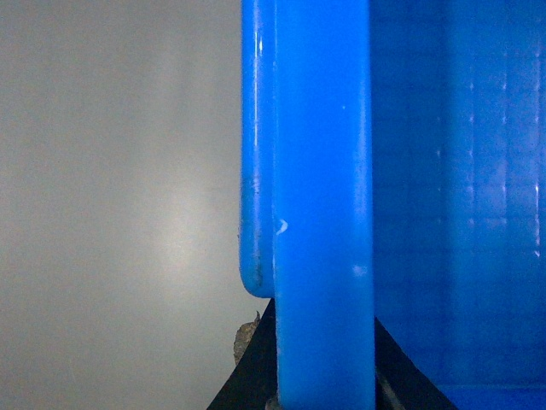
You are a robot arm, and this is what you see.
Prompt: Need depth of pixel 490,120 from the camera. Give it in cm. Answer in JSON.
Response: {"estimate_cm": 22.5}

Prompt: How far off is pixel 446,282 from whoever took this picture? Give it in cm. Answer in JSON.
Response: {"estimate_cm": 21.6}

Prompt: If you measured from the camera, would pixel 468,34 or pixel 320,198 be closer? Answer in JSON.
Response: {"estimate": "pixel 320,198"}

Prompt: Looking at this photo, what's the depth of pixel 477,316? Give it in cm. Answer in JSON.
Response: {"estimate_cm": 21.6}

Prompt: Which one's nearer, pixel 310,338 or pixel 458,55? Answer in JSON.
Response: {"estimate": "pixel 310,338"}

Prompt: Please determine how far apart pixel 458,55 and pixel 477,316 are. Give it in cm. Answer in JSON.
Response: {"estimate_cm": 16.7}

